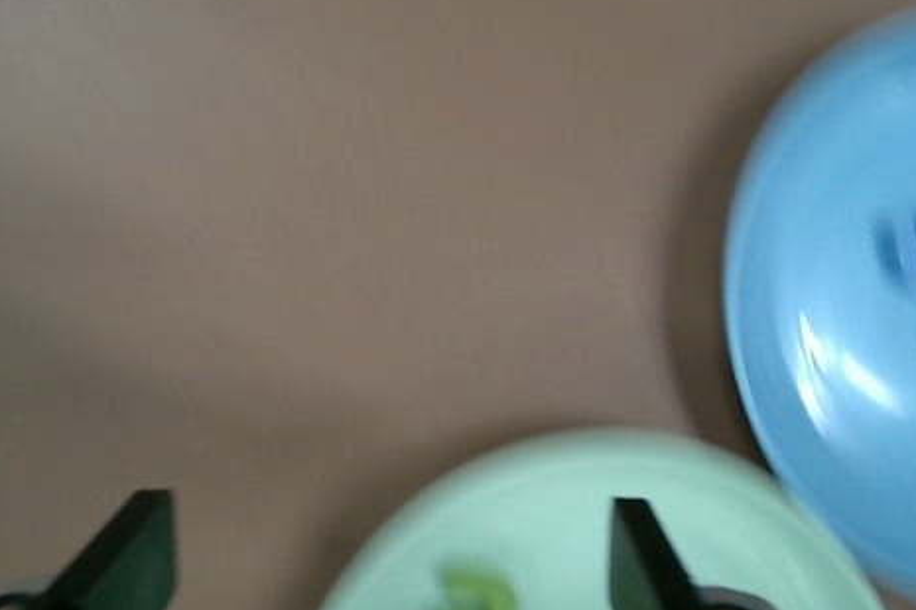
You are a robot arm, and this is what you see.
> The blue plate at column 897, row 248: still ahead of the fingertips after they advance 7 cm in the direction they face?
yes
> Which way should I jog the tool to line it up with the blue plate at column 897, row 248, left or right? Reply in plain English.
Compared with the jaws, the blue plate at column 897, row 248 is off to the right.
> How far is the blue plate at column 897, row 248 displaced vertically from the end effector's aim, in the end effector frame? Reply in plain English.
For the arm to point straight at the blue plate at column 897, row 248, its up/down shift in the gripper's own frame is 5.1 cm up.
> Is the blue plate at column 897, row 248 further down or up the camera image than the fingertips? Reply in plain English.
In the camera image, the blue plate at column 897, row 248 appears further up.
